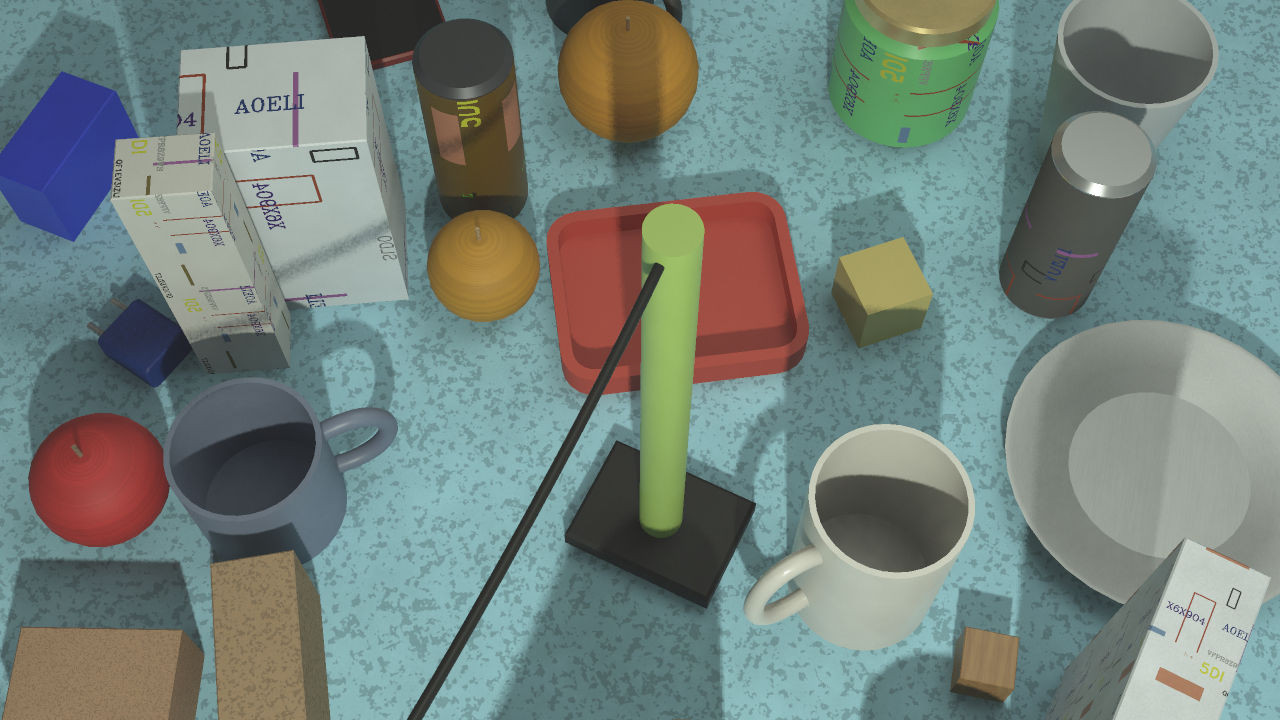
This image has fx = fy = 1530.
The span of the block at (881, 292) from edge to edge is five centimetres.
The breadth of the mug at (878, 524) is about seven centimetres.
Of the pair the cup at (1128, 64) and the box at (306, 163), the one farther out is the cup.
